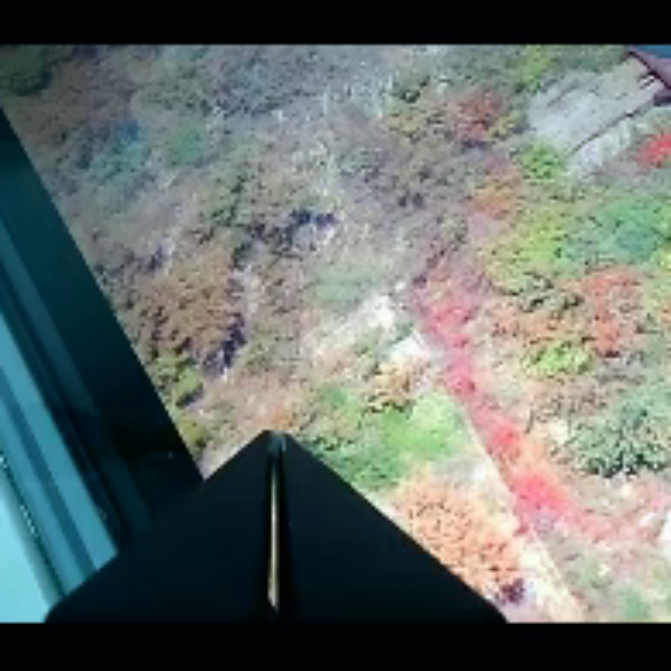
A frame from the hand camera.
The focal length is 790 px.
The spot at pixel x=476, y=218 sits 18.0 inches from the camera.
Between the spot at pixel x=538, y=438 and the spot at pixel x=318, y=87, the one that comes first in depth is the spot at pixel x=538, y=438.
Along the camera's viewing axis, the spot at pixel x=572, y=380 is 16.3 inches out.
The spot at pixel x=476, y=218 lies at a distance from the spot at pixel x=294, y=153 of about 4.8 inches.
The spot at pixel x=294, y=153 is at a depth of 19.5 inches.
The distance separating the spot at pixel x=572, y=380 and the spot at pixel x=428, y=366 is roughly 2.9 inches.
